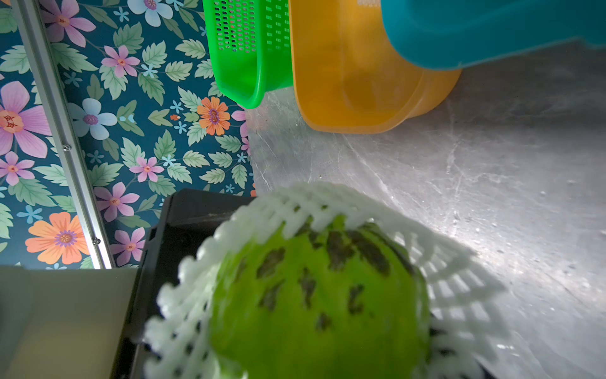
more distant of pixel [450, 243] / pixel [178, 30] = pixel [178, 30]
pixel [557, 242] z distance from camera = 5.4 in
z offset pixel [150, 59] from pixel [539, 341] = 15.5 in
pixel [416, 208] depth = 8.5 in
